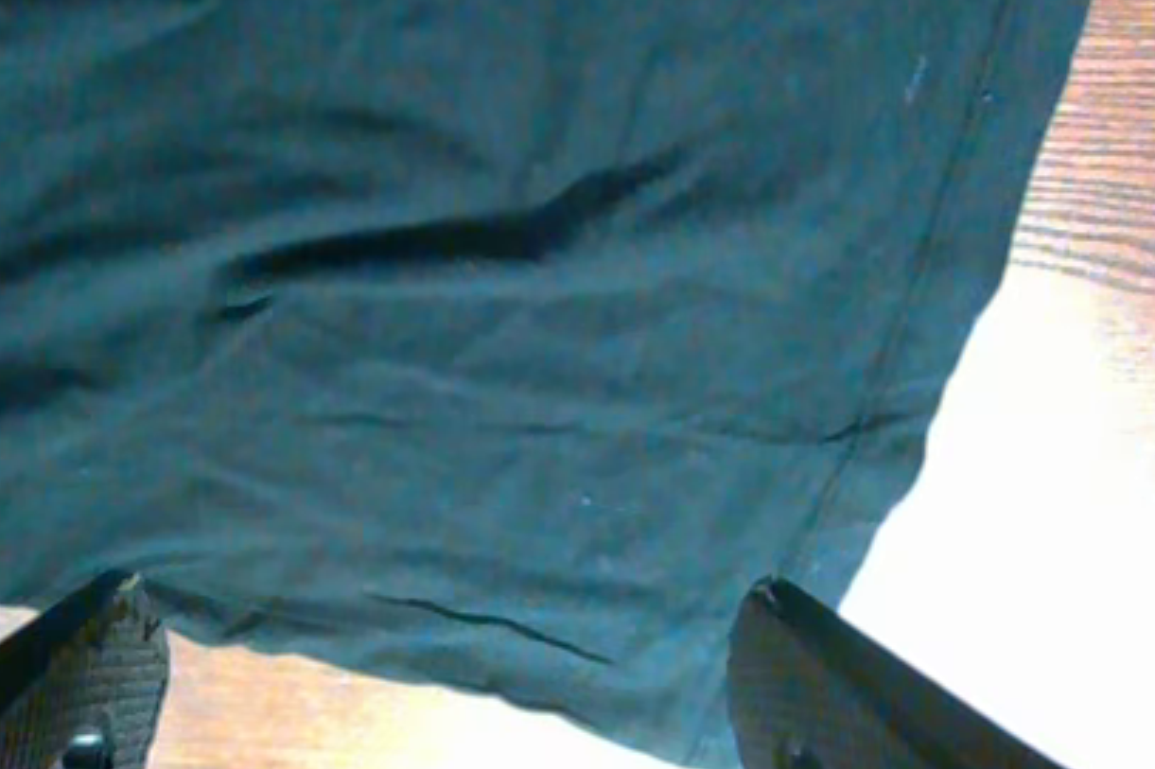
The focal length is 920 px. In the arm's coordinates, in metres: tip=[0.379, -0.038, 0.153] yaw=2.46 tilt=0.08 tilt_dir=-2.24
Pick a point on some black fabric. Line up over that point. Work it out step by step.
Black fabric: at (288, 191)
Where the gripper would land: (450, 211)
Gap right in the picture ≈ -0.044 m
Gap up in the picture ≈ 0.005 m
Picture right, in the arm's axes = (cos(yaw), sin(yaw)) = (cos(2.46), sin(2.46)) = (-0.777, 0.630)
Picture up, in the arm's axes = (-sin(yaw), cos(yaw)) = (-0.630, -0.777)
Move = gap right · picture right + gap up · picture up = -0.044 · (-0.777, 0.630) + 0.005 · (-0.630, -0.777) = (0.031, -0.032) m
New position = tip + move = (0.379, -0.038) + (0.031, -0.032) = (0.410, -0.070) m
Distance to move = √(0.031² + (-0.032)²) = 0.045 m
Lined up already (within 0.02 m)? 0.045 ≥ 0.02, so no
